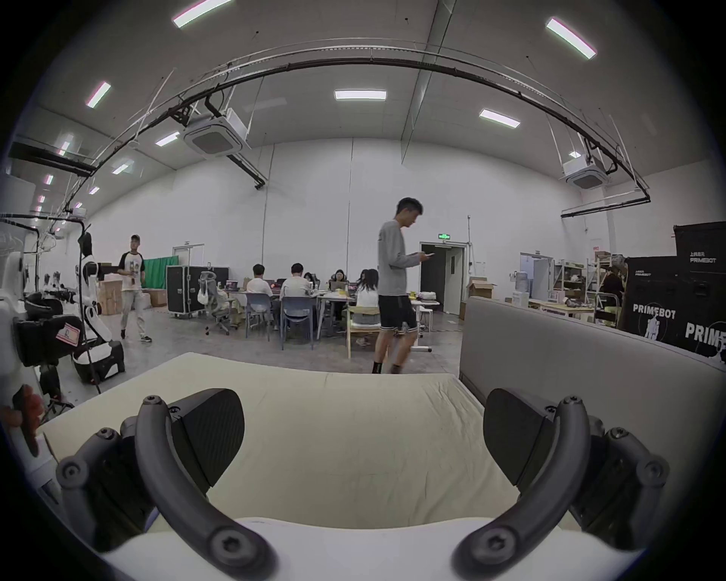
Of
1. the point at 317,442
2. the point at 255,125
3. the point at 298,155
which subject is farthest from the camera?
the point at 298,155

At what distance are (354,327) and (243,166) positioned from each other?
4.88 m

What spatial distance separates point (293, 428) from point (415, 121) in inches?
221.90

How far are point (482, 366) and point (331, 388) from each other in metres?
0.81

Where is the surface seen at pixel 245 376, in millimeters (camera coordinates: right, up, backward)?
(-712, -515, -1118)

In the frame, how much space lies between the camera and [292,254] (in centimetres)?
599.3

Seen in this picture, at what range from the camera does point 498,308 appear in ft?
2.84

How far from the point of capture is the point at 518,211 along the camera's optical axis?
5.94 m

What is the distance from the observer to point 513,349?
0.71 meters

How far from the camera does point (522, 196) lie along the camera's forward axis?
19.307 feet

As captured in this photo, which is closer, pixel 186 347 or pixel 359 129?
pixel 186 347

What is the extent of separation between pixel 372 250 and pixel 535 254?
5.97m

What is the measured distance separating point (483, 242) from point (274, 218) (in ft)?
21.39

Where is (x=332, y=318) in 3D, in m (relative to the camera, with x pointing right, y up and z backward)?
(-0.633, -0.557, -4.367)

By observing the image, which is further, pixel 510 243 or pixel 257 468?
pixel 510 243

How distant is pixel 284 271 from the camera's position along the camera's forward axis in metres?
6.02

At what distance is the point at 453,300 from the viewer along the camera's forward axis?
6.67m

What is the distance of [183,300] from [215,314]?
165.7 cm

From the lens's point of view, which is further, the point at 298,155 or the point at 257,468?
the point at 298,155

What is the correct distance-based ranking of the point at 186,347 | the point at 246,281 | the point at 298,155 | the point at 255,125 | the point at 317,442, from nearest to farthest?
1. the point at 317,442
2. the point at 186,347
3. the point at 246,281
4. the point at 255,125
5. the point at 298,155

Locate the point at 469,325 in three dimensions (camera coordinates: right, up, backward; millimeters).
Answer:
(621, -201, -1152)

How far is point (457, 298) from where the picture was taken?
6.46 m

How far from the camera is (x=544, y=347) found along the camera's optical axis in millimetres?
532
